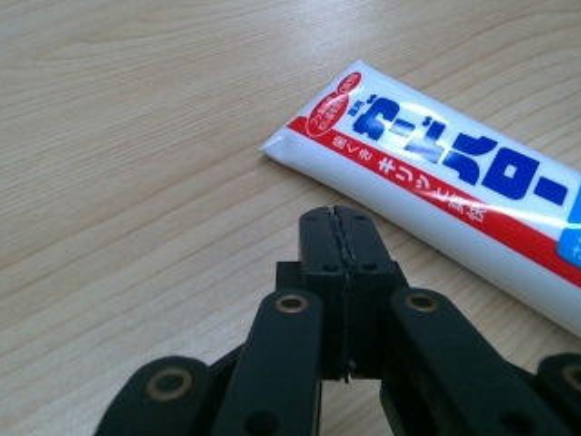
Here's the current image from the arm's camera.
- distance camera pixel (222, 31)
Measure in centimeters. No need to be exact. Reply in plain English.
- Measured from the camera, pixel (222, 31) is 19 cm away.
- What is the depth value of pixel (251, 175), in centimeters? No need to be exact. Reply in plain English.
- In camera coordinates, pixel (251, 175) has a depth of 15 cm.
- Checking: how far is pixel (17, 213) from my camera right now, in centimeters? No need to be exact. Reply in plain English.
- Measured from the camera, pixel (17, 213) is 15 cm away.
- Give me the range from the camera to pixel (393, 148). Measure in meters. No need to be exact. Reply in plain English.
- In this image, the depth of pixel (393, 148) is roughly 0.13 m.
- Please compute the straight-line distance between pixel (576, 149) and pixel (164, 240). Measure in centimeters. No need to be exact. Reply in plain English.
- distance from pixel (576, 149) to pixel (164, 240) is roughly 16 cm
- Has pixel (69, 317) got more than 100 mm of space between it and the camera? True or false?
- true
